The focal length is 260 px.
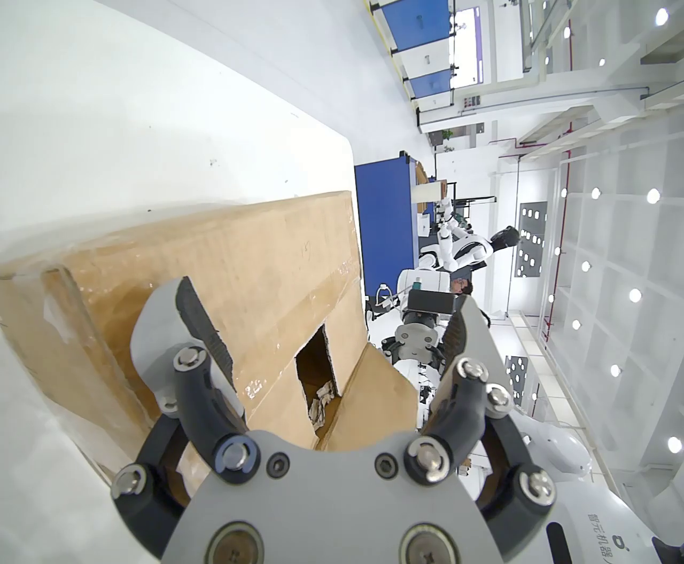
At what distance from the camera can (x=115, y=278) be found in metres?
0.087

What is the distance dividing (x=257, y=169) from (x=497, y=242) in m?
2.463

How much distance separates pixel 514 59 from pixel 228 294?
8155mm

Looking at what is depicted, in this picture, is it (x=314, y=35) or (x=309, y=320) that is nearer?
(x=309, y=320)

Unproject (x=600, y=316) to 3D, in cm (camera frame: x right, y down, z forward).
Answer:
(743.0, 77.1, 662.4)

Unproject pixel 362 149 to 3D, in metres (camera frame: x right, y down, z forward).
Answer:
(0.348, -1.621, 2.943)

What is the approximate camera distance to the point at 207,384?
0.072 metres

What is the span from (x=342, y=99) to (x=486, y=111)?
5425mm

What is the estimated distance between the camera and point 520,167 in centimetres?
714.4

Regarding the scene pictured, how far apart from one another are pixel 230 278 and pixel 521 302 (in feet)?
33.011

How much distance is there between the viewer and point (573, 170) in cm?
686.6

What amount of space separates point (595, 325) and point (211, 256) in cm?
1005.5

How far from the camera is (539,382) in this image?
720.6 cm

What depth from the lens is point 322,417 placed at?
11.57 inches

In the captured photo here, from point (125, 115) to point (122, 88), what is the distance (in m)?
0.025

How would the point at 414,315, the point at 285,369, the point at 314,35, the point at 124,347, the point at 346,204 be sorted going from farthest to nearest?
the point at 314,35, the point at 414,315, the point at 346,204, the point at 285,369, the point at 124,347

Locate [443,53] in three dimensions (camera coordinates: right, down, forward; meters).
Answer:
(1.875, -3.990, 4.087)

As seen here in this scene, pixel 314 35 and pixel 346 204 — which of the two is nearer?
pixel 346 204

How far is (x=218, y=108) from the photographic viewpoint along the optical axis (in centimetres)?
33.0

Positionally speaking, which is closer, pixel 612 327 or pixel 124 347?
pixel 124 347

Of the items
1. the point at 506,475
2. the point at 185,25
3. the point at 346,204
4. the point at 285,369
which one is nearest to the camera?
the point at 506,475

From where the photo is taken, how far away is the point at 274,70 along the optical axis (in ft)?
4.941

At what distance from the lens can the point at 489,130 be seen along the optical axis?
22.841 feet
